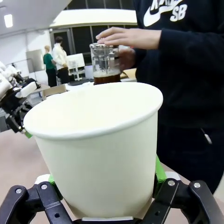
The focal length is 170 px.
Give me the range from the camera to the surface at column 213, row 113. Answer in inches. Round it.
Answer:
16 inches.
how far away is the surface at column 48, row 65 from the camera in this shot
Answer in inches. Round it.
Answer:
174 inches.
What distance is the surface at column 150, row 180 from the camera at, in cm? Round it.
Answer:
9 centimetres.
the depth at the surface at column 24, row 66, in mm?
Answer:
5543 millimetres.
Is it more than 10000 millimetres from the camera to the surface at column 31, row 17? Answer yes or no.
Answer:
No.
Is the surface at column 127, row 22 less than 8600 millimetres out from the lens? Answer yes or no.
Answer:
Yes.
